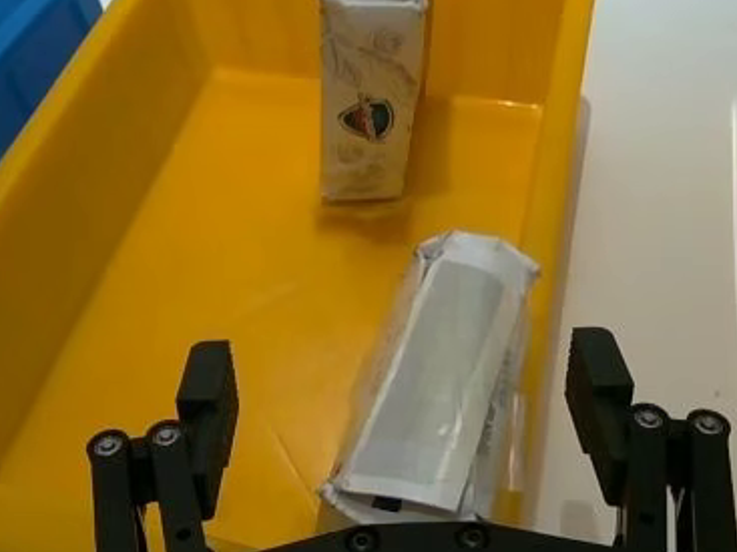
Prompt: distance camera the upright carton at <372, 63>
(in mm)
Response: Approximately 250 millimeters.

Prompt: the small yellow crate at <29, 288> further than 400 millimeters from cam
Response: No.

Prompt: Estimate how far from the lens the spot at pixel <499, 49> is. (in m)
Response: 0.319 meters.

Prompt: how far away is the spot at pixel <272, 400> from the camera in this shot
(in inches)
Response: I'd estimate 10.8 inches.

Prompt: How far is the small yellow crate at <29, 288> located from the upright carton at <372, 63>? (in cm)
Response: Estimated: 13.6 centimeters.

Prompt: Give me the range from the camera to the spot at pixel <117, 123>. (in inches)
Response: 11.9 inches or so.

